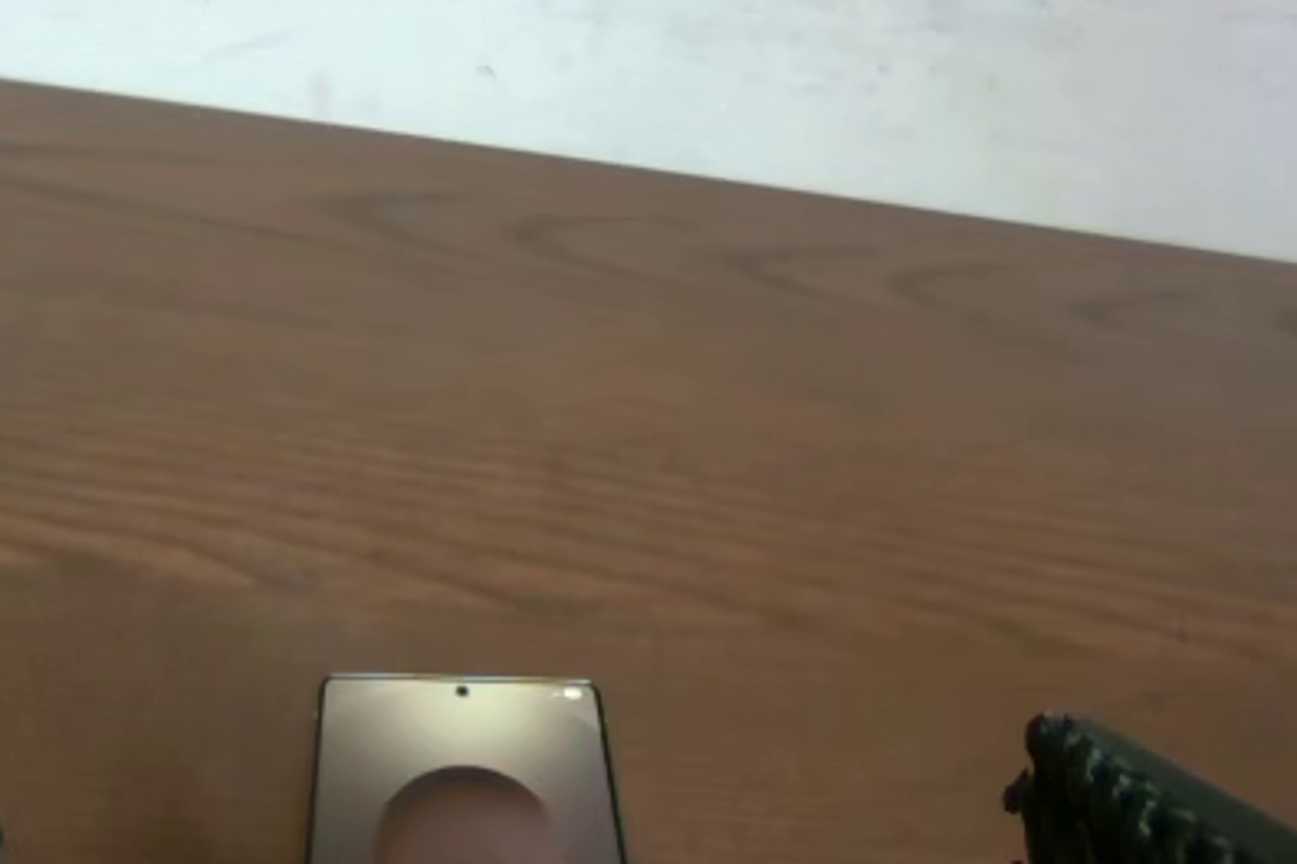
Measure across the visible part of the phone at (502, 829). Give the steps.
Actual span ≈ 7.8 cm
Edges: (310, 829), (618, 829)
Span in the image = 618 - 310 = 308 px
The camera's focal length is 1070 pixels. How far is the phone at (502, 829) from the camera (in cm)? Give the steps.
Depth = focal length × actual span / span in the image = 1070 × 7.8 / 308 = 27.1 cm
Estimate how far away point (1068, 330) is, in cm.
54.1
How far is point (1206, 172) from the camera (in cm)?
62.2
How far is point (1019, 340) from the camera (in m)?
0.522
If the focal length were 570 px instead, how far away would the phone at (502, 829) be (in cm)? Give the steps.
Depth = focal length × actual span / span in the image = 570 × 7.8 / 308 = 14.4 cm
